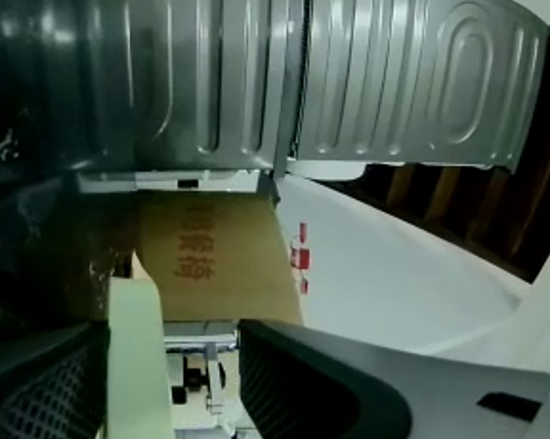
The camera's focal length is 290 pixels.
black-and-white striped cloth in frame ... no
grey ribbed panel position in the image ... [329, 69]
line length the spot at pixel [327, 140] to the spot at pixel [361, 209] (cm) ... 188.9
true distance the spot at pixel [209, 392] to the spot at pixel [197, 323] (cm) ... 12.0
